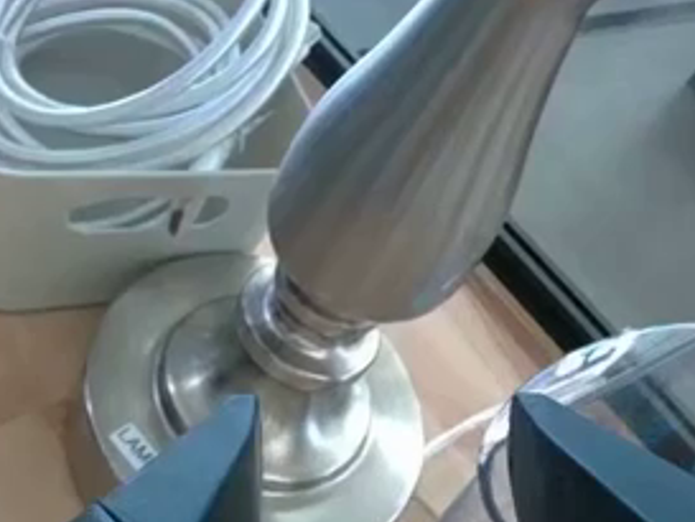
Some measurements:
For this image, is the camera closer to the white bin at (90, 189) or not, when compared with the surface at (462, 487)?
Yes.

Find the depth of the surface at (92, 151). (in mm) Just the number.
280

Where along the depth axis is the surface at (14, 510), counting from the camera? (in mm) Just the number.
262

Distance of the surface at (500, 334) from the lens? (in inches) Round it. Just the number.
16

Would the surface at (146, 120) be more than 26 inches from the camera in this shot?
No.

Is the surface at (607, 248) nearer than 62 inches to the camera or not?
No.

